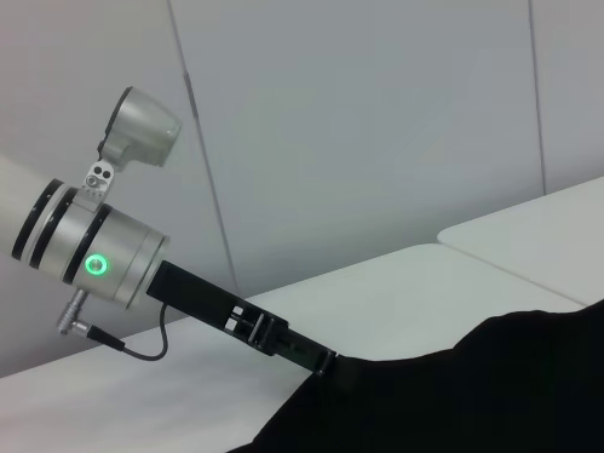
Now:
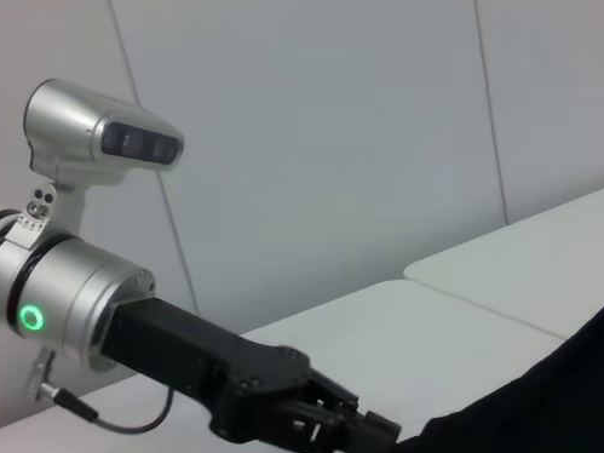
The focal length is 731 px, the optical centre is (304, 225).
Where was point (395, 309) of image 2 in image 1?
[426, 273]
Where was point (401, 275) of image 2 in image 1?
[434, 239]
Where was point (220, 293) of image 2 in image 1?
[253, 248]
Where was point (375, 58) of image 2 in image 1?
[421, 19]
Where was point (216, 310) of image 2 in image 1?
[248, 264]
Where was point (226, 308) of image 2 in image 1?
[259, 262]
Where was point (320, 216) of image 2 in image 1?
[355, 176]
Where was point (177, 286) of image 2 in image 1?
[211, 238]
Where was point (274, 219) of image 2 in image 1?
[309, 178]
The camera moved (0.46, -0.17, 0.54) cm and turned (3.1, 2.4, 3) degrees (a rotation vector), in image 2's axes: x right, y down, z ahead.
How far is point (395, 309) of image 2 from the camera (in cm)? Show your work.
Same point in image 1: (426, 273)
Lens distortion: small
Without the rotation = (426, 273) rotated by (-3.1, -2.4, -3) degrees = (399, 307)
Disparity in x = 399 - 395 = 4 px, too small to triangulate
Estimated depth ≈ 71.0 cm
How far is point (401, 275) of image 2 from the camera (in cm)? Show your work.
Same point in image 1: (434, 239)
Lens distortion: small
Without the rotation = (434, 239) rotated by (-3.1, -2.4, -3) degrees = (404, 272)
Disparity in x = 404 - 401 = 3 px, too small to triangulate
Estimated depth ≈ 86.4 cm
